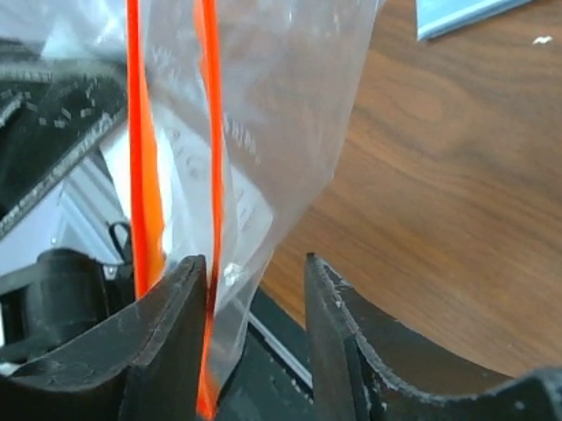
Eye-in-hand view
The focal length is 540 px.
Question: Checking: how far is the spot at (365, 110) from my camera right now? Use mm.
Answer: 357

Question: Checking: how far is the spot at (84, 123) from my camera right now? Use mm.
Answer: 151

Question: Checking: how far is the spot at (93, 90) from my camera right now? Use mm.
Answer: 145

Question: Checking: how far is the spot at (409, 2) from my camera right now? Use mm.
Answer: 337

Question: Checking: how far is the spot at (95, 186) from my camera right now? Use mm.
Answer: 625

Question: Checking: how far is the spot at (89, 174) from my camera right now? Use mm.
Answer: 640

